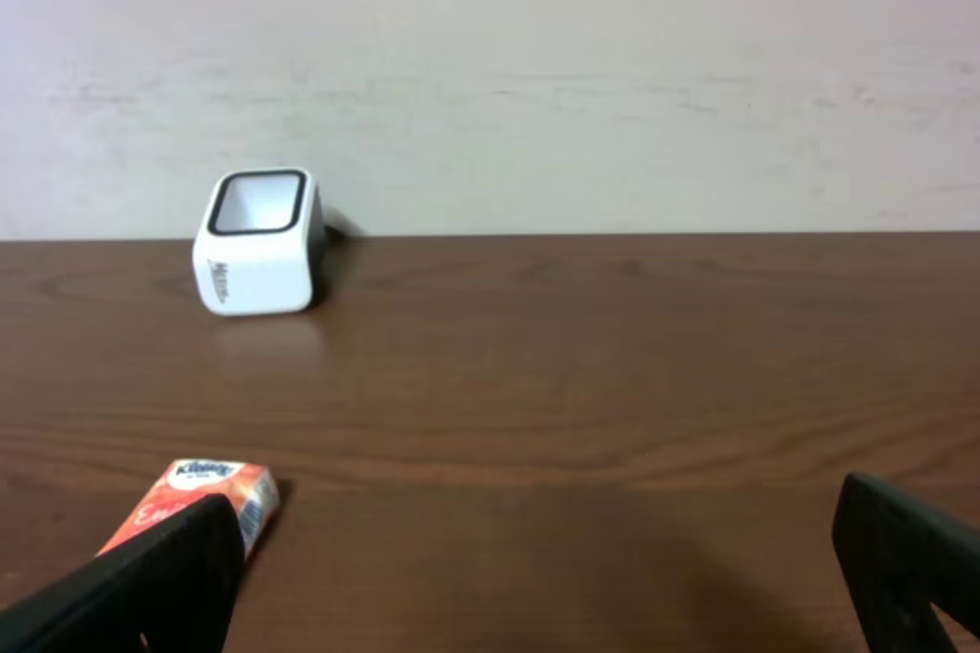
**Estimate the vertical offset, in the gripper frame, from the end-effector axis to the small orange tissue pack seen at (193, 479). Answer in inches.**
Down by 4.7in.

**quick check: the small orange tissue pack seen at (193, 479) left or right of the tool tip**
Left.

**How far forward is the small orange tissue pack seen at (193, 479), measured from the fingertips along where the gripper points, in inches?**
6.3in.

